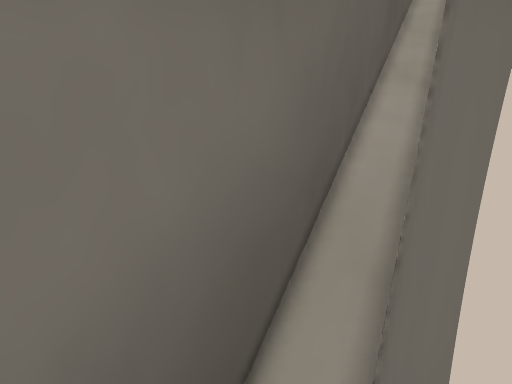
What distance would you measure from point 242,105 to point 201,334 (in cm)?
20.5

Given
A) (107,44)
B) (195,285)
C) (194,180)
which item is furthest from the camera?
(195,285)

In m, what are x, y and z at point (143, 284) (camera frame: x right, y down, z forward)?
(-0.072, 0.059, 0.279)

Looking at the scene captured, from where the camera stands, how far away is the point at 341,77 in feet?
2.538

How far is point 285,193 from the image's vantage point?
22.16 inches

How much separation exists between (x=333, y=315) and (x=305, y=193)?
7.28 inches

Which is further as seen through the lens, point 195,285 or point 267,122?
point 267,122

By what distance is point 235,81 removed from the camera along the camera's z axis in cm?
35.5

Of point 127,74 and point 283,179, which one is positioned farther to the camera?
point 283,179

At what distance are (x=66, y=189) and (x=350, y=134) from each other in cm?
86.4

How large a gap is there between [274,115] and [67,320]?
30.8cm

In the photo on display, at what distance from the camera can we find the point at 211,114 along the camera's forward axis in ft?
1.067

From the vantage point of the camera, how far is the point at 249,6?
35.3 centimetres

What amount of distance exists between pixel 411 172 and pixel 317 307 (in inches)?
16.28

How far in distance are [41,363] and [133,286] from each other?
7.1cm

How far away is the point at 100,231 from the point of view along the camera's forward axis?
0.230 metres

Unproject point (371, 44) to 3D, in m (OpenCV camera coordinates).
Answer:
(0.280, -0.357, 1.052)

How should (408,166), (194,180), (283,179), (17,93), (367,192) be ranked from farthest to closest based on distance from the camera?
(408,166) > (367,192) > (283,179) > (194,180) > (17,93)

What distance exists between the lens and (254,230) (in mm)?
471

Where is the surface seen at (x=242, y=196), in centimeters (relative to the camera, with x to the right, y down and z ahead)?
(-1.3, 0.4, 41.8)

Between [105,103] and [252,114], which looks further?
[252,114]

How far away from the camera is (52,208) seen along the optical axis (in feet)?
0.641

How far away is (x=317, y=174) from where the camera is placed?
0.732 m
